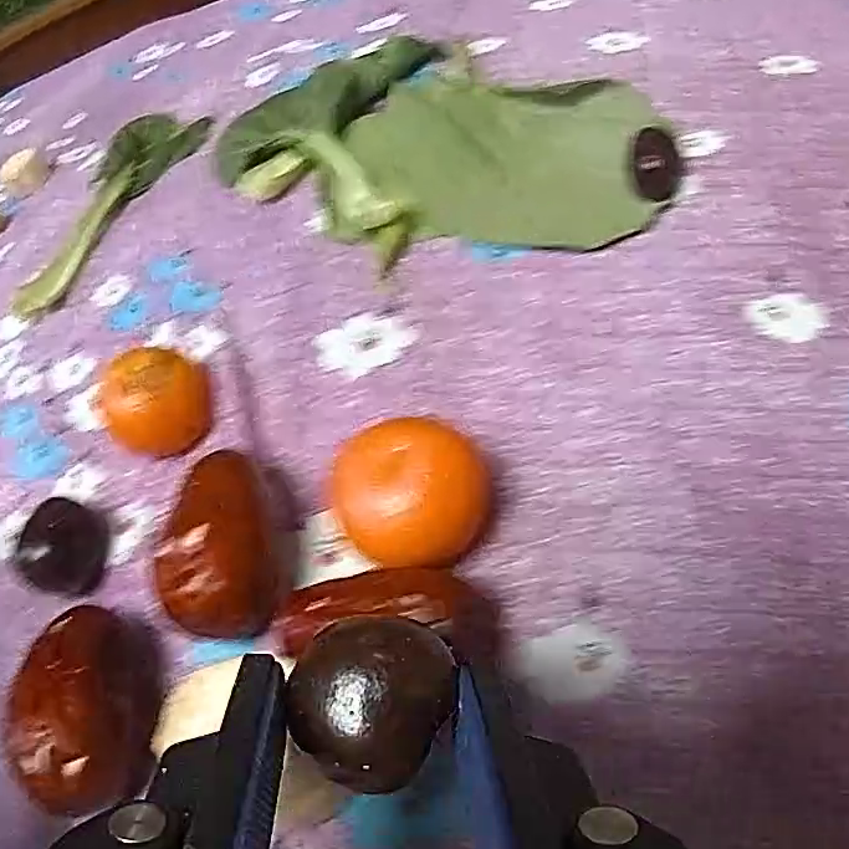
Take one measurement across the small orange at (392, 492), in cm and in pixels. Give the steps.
Actual size ≈ 3.3 cm
Opposite edges: (330, 492), (490, 492)
Apparent size = 490 - 330 = 160 px
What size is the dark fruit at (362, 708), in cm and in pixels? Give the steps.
Actual size ≈ 2.7 cm
Opposite edges: (326, 775), (411, 621)
Apparent size = √((411 - 326)² + (775 - 621)²) = 176 px
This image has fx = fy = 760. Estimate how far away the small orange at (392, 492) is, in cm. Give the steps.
Depth = focal length × actual size / apparent size = 760 × 3.3 / 160 = 15.7 cm
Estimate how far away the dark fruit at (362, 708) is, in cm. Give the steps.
Depth = focal length × actual size / apparent size = 760 × 2.7 / 176 = 11.7 cm
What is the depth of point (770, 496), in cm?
14.9
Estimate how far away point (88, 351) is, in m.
0.272
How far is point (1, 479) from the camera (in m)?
0.244
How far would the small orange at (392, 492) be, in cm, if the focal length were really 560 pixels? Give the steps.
Depth = focal length × actual size / apparent size = 560 × 3.3 / 160 = 11.6 cm
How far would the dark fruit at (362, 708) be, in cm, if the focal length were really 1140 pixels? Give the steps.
Depth = focal length × actual size / apparent size = 1140 × 2.7 / 176 = 17.5 cm
